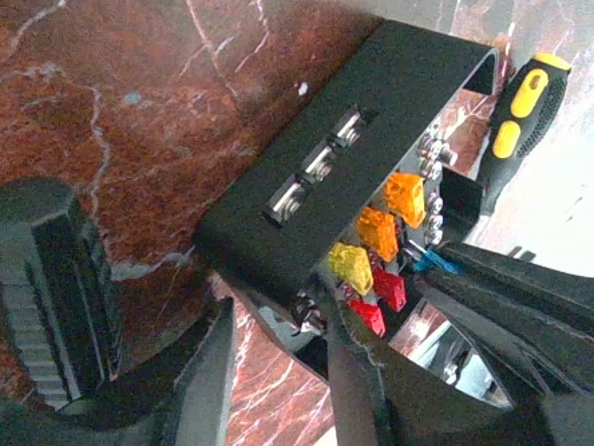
How far does point (x=171, y=83) lie from the point of view of this shot? About 10.3 centimeters.
How far is point (x=447, y=208) from me, looking through this camera? About 20.0 centimeters.
Identify the one closer to the camera: the yellow-and-black screwdriver or point (x=348, y=24). Answer "can't see it" if you can't see it. Point (x=348, y=24).
